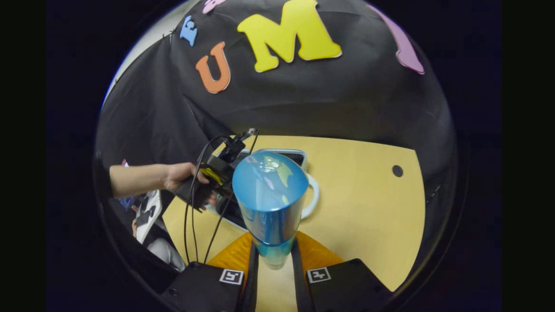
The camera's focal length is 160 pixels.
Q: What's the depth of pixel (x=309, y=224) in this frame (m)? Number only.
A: 0.408
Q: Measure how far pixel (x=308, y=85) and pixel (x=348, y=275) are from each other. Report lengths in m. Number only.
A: 0.690
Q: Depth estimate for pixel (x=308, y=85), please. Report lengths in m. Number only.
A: 0.595
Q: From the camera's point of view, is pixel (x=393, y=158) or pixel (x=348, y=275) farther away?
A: pixel (x=393, y=158)
